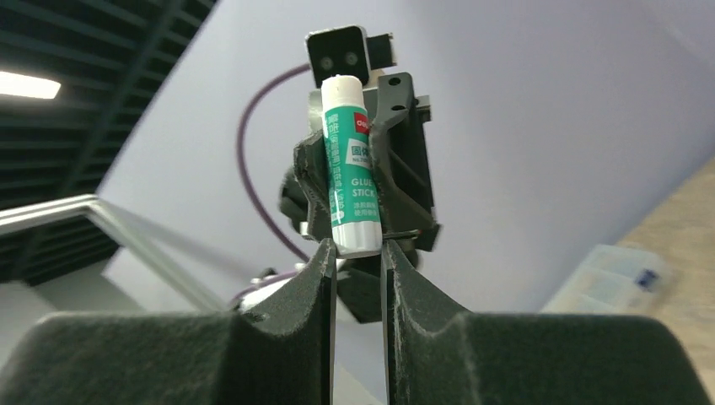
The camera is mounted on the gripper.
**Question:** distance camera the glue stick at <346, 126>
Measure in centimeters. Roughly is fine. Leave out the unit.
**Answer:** 15

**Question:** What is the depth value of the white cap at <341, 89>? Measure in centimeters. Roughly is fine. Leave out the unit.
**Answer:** 15

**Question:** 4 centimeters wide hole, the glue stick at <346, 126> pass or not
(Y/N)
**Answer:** Y

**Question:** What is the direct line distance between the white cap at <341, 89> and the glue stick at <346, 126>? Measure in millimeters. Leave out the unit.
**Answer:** 19

